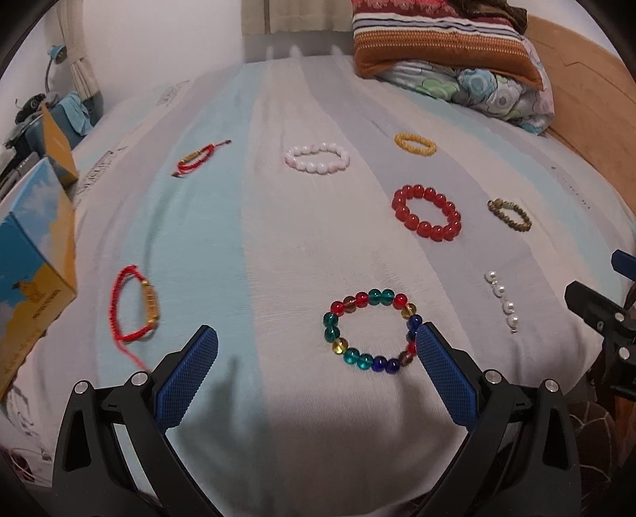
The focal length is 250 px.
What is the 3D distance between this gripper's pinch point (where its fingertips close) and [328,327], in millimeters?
26

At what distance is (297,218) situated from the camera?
8.55 inches

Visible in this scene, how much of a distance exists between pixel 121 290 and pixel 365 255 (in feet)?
0.715

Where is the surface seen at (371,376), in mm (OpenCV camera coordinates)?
(34, 72, 139)

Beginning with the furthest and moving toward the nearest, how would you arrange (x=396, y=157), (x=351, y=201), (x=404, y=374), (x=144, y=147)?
(x=144, y=147)
(x=396, y=157)
(x=351, y=201)
(x=404, y=374)

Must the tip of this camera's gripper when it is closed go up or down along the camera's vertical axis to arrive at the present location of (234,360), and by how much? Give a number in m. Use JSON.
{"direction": "down", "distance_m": 0.029}

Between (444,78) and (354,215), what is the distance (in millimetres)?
778

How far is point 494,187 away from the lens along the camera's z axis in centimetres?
26.5

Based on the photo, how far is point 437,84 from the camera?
58.7cm

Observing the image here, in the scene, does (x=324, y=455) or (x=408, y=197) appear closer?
(x=324, y=455)

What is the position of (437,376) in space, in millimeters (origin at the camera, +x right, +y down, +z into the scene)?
(48, 46, 81)

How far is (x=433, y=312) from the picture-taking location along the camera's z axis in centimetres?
16.4

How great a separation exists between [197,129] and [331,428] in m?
0.511

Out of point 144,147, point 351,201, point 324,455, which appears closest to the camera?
point 324,455

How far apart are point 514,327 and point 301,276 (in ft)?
0.615

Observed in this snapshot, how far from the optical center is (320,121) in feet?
1.240

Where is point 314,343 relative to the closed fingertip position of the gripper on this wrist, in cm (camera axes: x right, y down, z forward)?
(-0.1, 1.8, 2.1)

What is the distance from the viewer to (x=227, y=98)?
54.2cm

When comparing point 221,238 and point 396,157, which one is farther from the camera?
point 396,157

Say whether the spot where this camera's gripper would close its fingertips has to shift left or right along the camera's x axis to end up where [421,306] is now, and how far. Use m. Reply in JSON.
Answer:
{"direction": "right", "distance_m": 0.078}

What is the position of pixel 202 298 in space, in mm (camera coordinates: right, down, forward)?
(-86, 28, 169)

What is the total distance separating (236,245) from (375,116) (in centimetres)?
39.4

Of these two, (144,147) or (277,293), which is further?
(144,147)

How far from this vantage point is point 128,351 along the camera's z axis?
5.35 inches

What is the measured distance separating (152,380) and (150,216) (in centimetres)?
22.6

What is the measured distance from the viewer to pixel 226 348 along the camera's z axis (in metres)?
0.148

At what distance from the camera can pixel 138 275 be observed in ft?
0.554
